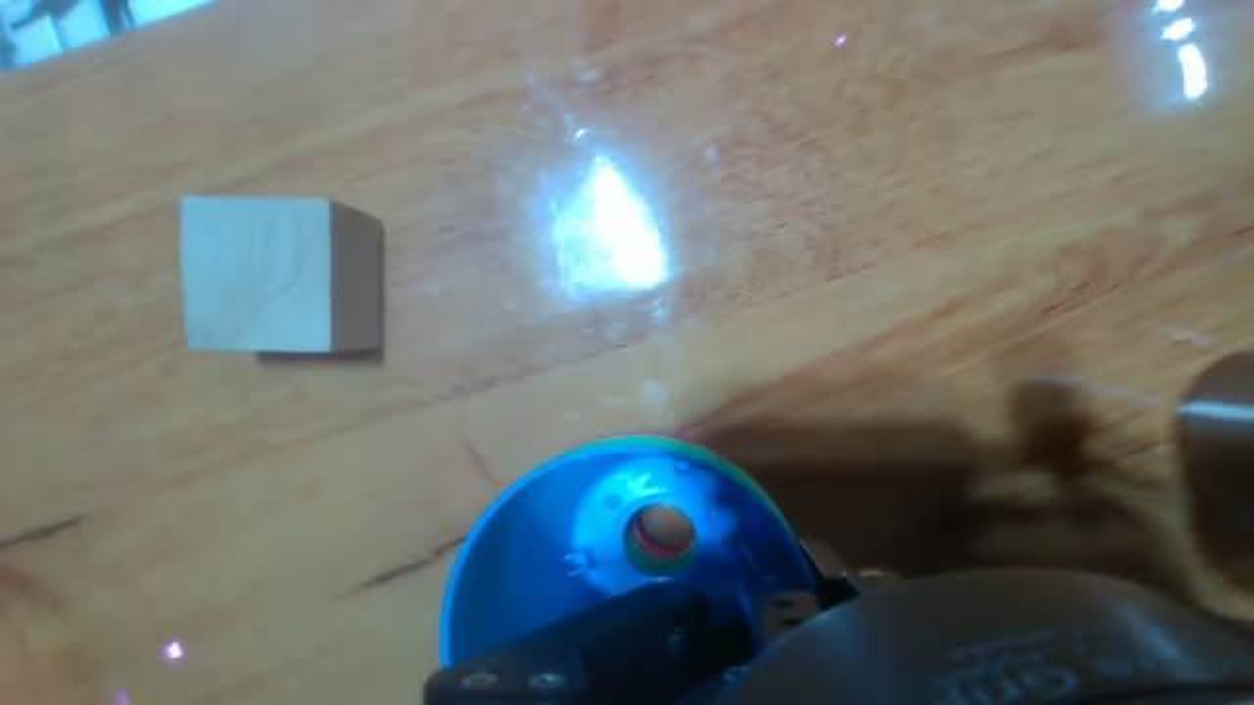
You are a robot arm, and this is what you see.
The wooden cube width?
A: 10 cm
B: 6 cm
Answer: B
